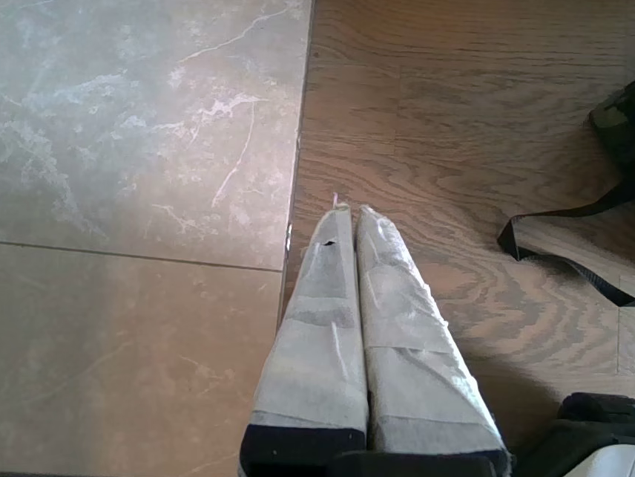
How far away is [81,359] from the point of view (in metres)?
0.594

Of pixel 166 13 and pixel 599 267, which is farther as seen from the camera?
pixel 166 13

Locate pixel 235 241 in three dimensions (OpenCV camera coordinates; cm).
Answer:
(-10.6, 0.6, 62.4)

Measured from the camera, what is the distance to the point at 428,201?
0.638m

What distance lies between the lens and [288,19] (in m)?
0.675

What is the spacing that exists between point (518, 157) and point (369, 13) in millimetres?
288

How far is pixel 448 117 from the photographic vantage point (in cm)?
65.5

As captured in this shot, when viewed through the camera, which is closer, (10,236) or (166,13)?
(10,236)

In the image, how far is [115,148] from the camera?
63.9 cm

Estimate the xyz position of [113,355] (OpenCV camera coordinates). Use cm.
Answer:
(-25.7, 14.9, 59.5)

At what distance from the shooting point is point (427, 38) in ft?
2.202

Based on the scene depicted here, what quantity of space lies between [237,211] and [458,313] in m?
0.318

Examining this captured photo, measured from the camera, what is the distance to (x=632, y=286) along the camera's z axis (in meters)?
0.623

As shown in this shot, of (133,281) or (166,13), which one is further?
(166,13)

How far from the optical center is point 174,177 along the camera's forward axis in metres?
0.635

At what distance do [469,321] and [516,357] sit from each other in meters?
0.075

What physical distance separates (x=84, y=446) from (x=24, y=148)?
39.9 cm

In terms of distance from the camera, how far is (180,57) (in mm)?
663

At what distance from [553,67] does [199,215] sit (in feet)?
1.721

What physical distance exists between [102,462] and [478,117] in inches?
26.02

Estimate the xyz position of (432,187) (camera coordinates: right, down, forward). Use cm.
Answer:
(15.4, -6.7, 64.1)
